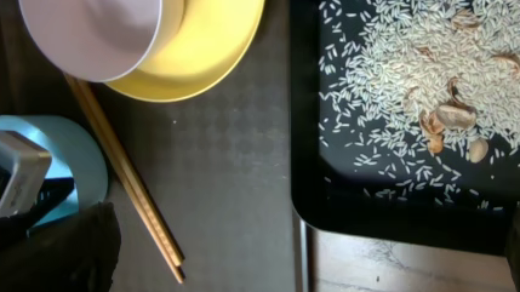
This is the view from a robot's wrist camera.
Query: Distance the end effector must still advance to draw even with the light blue bowl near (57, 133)? Answer in inches. Roughly is fine. Don't use digits.
Result: eight inches
Query: State whether the light blue bowl appears left or right of the gripper.
Result: left
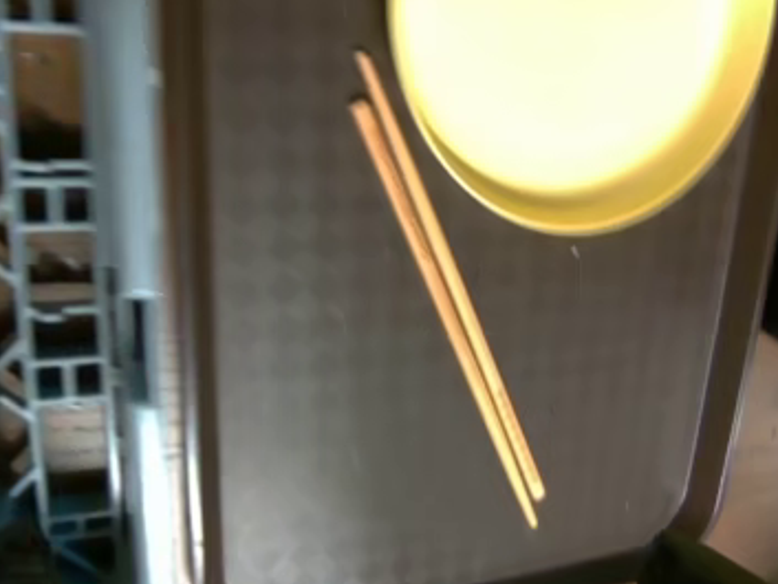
Query: Distance the end effector must still advance to draw even with the yellow plate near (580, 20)? Answer in inches. Roughly is fine. Don't use digits.
Result: ten inches
Query: State whether the yellow plate appears left or right of the gripper.
Result: right
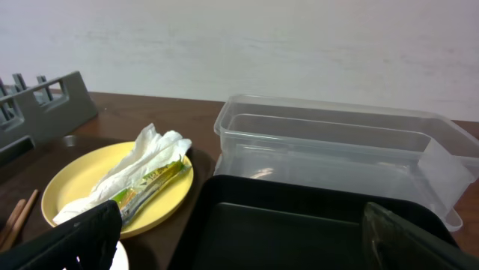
Query: Distance the end effector must still advance to draw even with the plate near (73, 181)? Answer in inches. Roughly is fine. Don't use digits.
Result: eight inches
Query: State whether the plate near (73, 181) appears left or right of the gripper.
Result: left
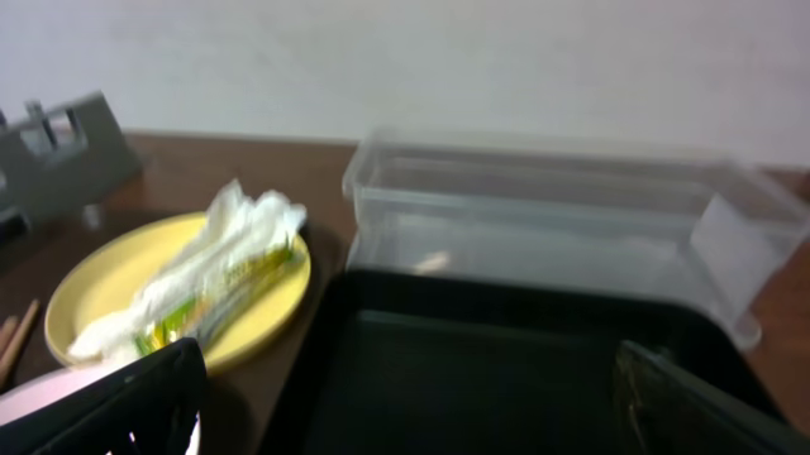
Query: Distance the end effector must still advance to draw even with the plate near (96, 290)? Answer in inches. Roughly is fine. Don't use digits.
Result: eight inches
Query: State whether the plate near (96, 290) appears left or right of the gripper.
Result: left
